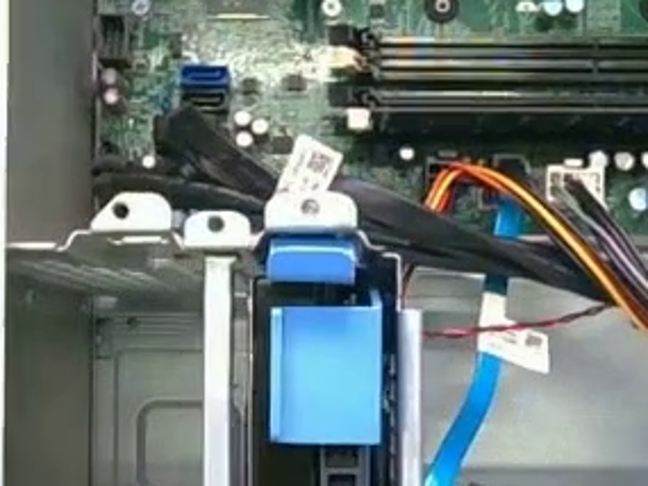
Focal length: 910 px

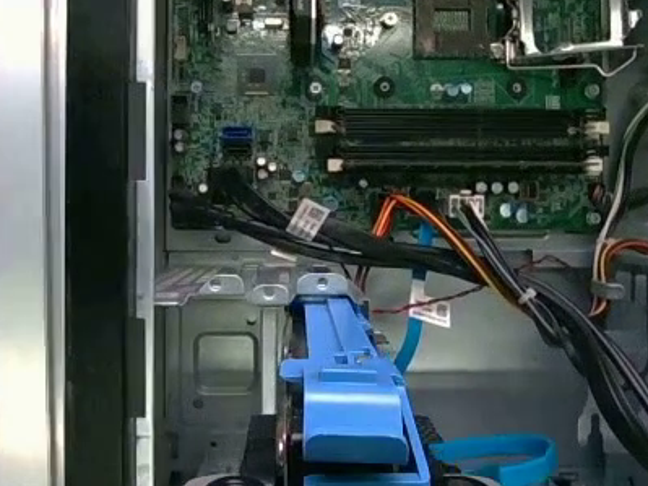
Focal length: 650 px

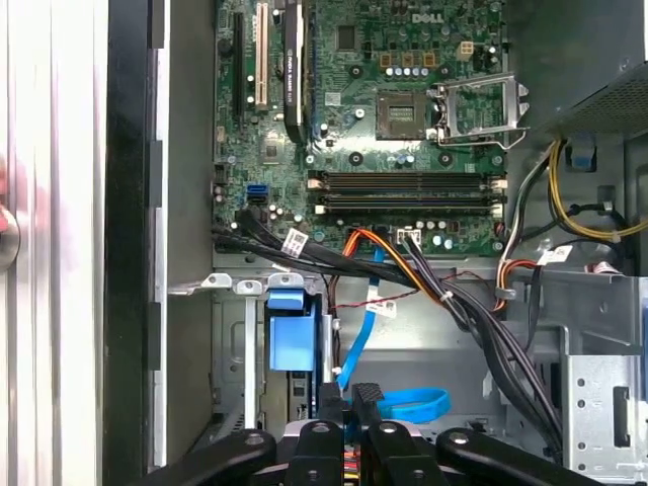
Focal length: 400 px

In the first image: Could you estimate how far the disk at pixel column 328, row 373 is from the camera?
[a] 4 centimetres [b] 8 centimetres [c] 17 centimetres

c

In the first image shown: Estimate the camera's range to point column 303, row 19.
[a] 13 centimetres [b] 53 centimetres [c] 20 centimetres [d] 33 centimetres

d

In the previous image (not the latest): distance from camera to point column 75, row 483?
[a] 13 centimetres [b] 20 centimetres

b

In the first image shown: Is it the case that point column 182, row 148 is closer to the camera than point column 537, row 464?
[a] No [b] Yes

b

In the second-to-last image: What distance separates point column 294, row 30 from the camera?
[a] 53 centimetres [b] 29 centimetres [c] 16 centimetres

b

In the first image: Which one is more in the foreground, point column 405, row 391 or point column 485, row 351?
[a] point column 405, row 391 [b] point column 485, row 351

a

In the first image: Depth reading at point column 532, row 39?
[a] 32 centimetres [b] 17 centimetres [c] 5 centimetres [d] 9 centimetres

a

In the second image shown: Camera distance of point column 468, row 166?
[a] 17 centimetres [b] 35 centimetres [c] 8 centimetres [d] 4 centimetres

b

